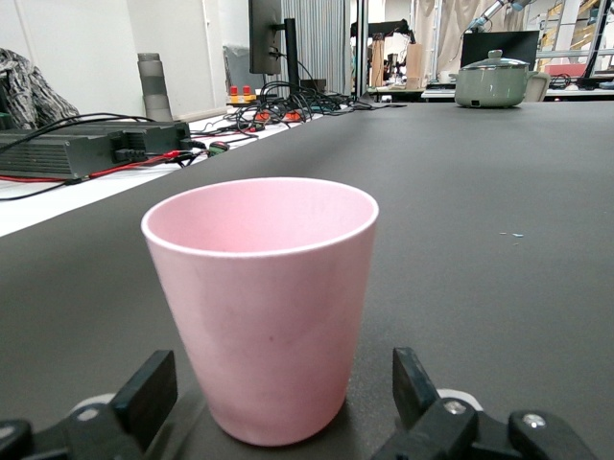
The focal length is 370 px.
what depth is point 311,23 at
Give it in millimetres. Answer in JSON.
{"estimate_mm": 2705}
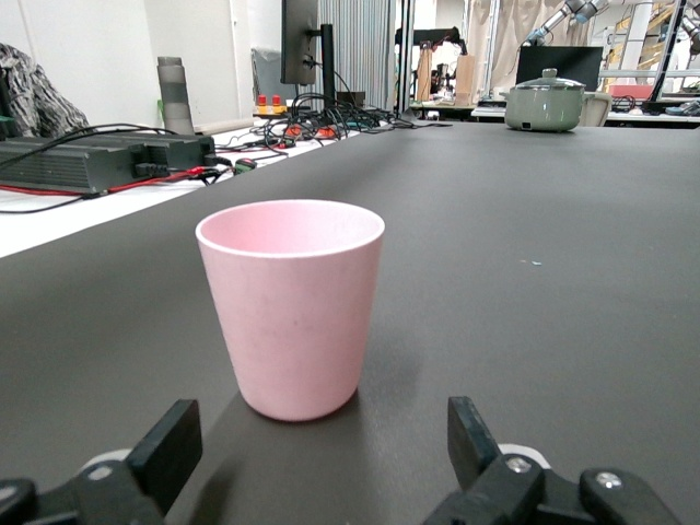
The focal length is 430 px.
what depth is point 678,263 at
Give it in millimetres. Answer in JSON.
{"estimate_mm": 353}
